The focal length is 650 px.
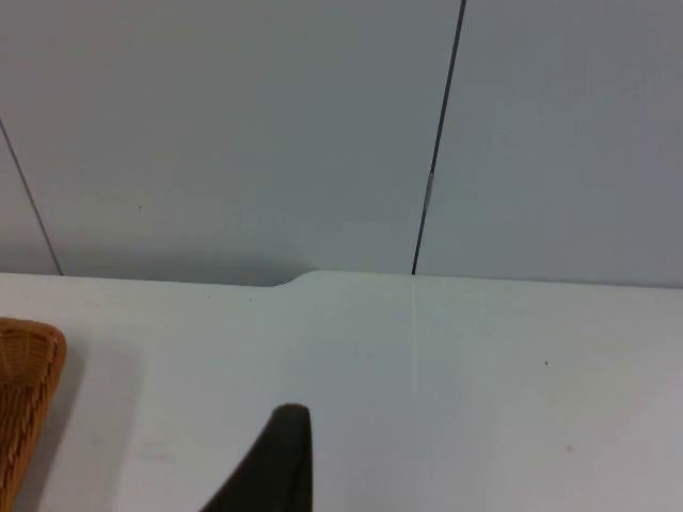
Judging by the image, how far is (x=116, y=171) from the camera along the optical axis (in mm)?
642

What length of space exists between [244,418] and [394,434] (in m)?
0.138

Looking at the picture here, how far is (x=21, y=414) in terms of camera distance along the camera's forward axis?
1.810ft

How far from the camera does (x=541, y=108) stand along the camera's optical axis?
1.869ft

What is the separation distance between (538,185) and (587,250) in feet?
0.375

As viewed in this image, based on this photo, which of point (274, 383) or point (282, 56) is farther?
point (274, 383)

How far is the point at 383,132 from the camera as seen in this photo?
595 millimetres

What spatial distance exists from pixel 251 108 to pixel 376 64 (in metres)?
0.118

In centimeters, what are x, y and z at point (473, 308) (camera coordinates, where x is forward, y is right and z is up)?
(70.9, 14.5, -3.7)

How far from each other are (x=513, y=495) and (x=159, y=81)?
18.45 inches

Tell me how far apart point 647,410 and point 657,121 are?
27.0cm

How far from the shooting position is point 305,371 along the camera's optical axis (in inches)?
25.26

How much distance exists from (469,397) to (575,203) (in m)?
0.220

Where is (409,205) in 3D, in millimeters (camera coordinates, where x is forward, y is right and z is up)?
(660, 70, 71)

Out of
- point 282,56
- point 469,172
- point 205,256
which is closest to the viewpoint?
point 282,56

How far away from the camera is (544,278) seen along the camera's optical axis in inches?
29.04

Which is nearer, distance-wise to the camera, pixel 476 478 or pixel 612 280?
pixel 476 478

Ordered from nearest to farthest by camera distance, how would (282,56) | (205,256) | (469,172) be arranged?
(282,56), (469,172), (205,256)

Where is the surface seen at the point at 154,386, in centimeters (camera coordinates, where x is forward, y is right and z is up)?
(62.2, -17.7, -10.7)

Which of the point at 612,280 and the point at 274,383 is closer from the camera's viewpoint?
the point at 274,383

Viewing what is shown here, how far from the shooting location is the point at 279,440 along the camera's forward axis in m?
0.099

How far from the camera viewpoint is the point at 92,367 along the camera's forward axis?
63.4cm

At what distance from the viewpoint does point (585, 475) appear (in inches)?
22.77
